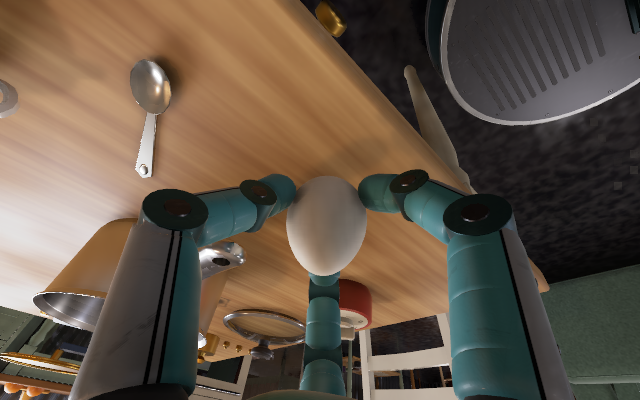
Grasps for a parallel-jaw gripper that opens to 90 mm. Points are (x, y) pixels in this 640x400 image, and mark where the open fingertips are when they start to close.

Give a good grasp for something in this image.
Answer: [[117, 63], [190, 105]]

